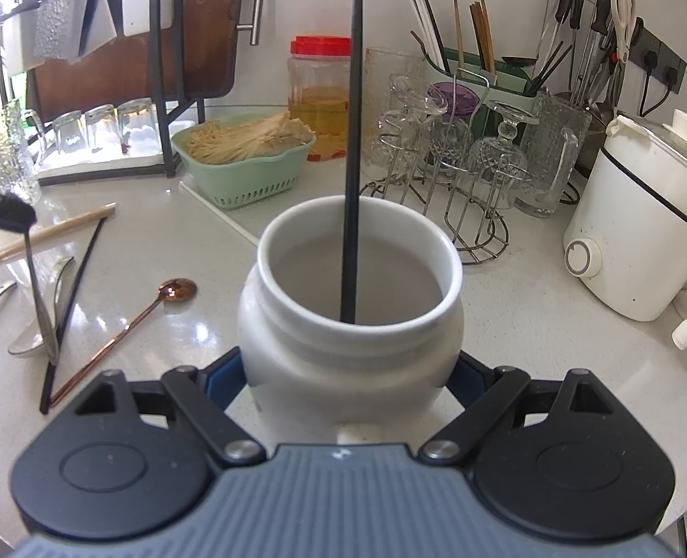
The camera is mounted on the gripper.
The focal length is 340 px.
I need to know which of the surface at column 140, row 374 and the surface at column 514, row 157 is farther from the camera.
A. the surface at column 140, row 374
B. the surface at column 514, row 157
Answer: B
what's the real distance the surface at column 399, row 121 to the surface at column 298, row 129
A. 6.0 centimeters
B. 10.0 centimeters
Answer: B
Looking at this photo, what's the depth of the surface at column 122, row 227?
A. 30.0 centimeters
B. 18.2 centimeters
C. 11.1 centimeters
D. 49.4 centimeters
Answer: A
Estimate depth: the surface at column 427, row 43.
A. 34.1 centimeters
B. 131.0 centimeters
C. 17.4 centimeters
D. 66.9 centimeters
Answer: A
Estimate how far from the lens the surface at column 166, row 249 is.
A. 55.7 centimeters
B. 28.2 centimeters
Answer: B
